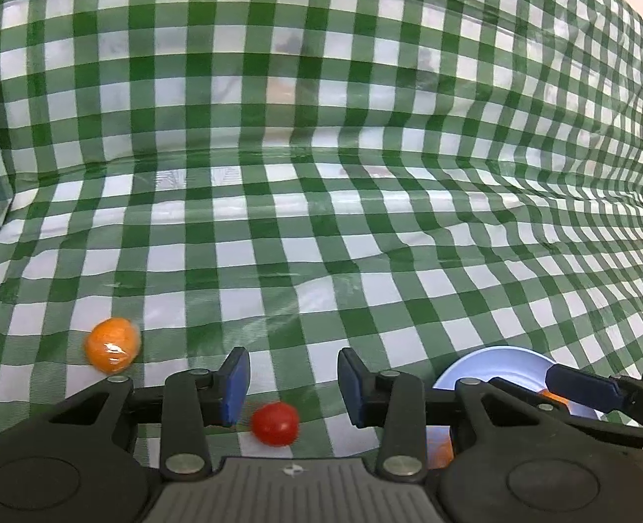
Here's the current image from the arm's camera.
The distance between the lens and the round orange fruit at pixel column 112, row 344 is 205 mm.
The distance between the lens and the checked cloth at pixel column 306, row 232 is 350 mm.
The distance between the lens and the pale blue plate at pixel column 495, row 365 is 267 mm.
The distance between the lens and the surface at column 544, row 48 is 404 mm.
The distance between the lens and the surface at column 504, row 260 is 376 mm.
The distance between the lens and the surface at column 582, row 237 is 465 mm.
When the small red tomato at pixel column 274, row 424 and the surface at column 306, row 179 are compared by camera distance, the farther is the surface at column 306, row 179.
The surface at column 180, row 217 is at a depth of 329 mm.
